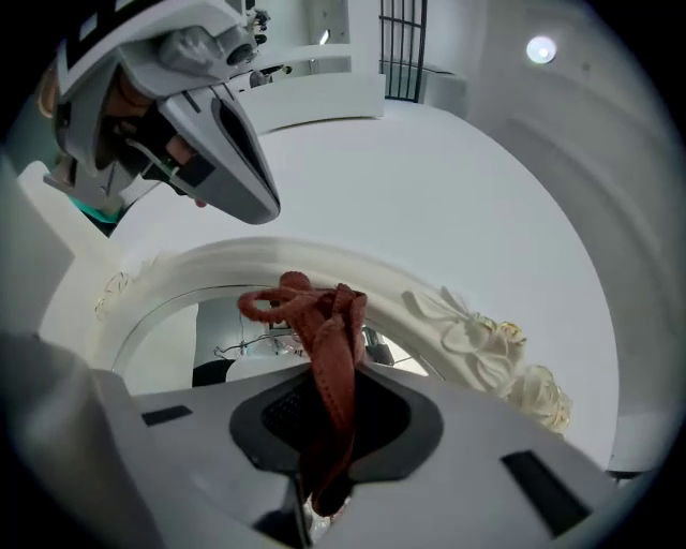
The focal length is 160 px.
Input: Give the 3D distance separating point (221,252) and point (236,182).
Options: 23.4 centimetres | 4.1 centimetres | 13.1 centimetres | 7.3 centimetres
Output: 13.1 centimetres
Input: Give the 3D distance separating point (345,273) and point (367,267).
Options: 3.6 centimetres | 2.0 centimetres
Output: 2.0 centimetres
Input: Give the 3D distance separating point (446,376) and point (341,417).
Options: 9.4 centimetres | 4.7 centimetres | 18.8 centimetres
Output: 9.4 centimetres
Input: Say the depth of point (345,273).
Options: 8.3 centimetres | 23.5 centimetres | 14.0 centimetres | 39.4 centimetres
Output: 14.0 centimetres
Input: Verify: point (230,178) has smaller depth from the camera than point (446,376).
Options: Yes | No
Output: Yes
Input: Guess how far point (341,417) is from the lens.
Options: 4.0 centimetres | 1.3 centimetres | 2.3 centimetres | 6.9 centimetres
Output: 6.9 centimetres
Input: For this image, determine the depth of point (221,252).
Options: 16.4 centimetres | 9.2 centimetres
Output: 16.4 centimetres
